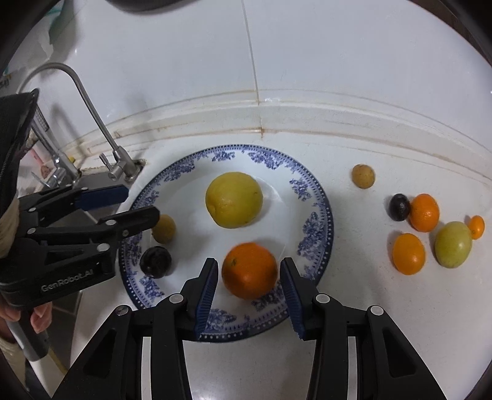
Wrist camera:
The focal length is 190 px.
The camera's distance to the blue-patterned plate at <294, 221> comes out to 166 mm.
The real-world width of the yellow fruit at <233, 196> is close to 47 mm.
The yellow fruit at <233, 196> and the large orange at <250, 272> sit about 64 mm from each other.
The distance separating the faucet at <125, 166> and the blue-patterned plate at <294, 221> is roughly 277 mm.
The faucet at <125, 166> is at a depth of 261 mm.
